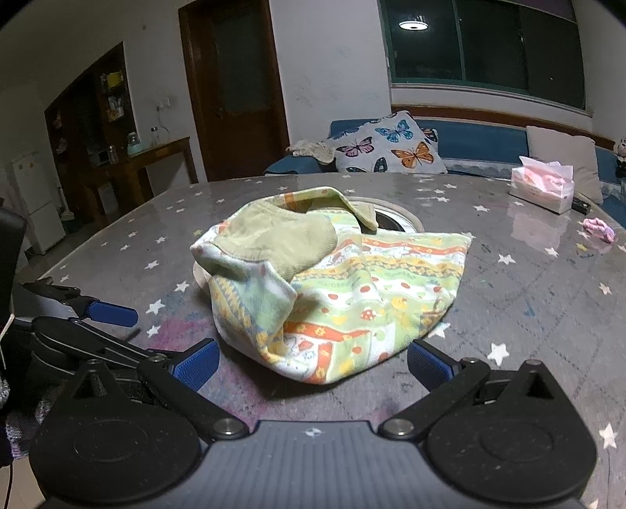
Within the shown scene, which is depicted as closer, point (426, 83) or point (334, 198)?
point (334, 198)

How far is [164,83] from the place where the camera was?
6.730 ft

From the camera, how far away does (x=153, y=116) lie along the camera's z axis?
2.25 m

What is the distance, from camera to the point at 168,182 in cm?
263.8

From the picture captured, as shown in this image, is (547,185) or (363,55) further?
(363,55)

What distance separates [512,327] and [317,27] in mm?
2235

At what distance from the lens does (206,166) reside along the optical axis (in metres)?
2.46

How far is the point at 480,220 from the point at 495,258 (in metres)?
0.12

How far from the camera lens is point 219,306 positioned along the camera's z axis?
20.7 cm

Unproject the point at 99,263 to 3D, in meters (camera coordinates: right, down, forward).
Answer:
(-0.400, -0.013, 0.434)

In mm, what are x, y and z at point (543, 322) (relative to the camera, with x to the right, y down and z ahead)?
(208, 47, 199)

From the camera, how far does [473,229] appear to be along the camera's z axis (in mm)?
357

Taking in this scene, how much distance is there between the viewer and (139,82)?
2078mm

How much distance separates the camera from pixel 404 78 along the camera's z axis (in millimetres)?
2006

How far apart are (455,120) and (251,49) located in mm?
1732

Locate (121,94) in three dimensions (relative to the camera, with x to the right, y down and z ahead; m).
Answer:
(-2.206, -2.011, 2.335)

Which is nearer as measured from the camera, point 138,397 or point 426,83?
point 138,397

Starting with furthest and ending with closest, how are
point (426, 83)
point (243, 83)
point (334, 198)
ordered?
point (243, 83), point (426, 83), point (334, 198)

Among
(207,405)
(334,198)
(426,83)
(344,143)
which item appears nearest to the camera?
(207,405)

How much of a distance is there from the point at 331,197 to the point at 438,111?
6.389ft

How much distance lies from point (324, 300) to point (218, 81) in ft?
8.92

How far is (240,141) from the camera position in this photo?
232.5cm

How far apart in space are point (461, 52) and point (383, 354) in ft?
9.33
